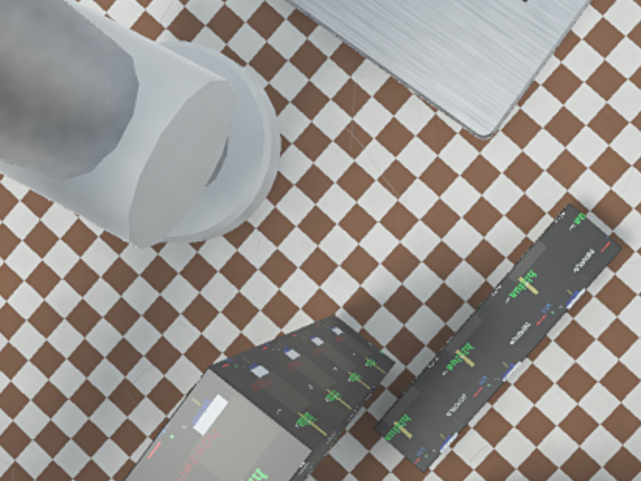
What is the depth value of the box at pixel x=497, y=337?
0.619 m.
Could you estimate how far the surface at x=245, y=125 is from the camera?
0.654 m.
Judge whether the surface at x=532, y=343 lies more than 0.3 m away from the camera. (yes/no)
Yes.
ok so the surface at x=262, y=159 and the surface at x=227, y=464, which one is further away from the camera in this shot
The surface at x=262, y=159.
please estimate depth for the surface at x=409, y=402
0.630 m.
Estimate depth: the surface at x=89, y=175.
0.499 m.
